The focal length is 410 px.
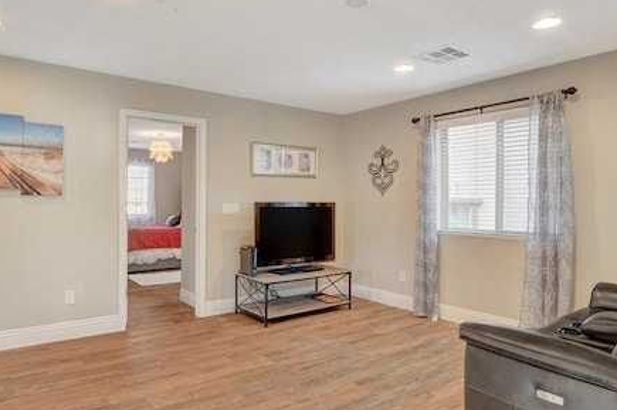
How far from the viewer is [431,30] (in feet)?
10.0

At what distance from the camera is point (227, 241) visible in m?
4.78

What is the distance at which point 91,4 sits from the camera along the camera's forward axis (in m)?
2.45

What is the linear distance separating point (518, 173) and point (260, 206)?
104 inches

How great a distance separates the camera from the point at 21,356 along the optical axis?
3193 mm

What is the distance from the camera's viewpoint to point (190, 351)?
348 cm

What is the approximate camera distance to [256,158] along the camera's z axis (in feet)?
16.3

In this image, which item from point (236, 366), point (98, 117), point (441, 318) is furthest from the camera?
point (441, 318)

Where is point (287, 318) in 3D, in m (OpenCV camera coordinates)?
(-0.26, 1.25, 4.57)

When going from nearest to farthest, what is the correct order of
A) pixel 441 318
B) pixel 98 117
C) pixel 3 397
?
1. pixel 3 397
2. pixel 98 117
3. pixel 441 318

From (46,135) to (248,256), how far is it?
235cm

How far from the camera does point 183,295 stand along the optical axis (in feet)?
16.9

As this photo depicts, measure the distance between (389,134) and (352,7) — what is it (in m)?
2.78

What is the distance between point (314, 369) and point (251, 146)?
273 centimetres

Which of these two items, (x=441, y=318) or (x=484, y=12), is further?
(x=441, y=318)

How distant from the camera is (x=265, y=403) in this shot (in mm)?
2641

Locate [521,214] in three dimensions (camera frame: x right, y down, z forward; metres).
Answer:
(2.04, 0.09, 4.23)

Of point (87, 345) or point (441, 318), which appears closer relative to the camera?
point (87, 345)

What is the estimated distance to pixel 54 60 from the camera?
343 centimetres

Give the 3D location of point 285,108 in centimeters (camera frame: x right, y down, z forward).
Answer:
(-32, -126, 530)

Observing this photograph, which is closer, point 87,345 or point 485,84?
point 87,345

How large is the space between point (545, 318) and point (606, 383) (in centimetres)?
223

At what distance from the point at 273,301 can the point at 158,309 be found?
1.38 meters
